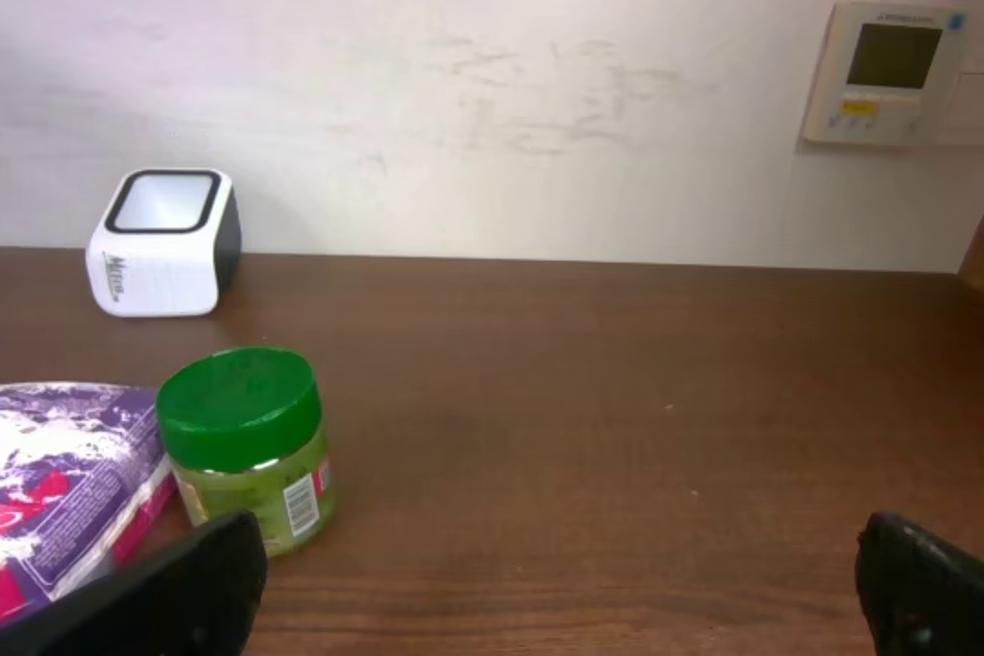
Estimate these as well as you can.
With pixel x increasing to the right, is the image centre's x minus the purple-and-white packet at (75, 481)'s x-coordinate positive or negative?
positive
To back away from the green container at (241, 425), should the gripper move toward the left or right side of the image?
right
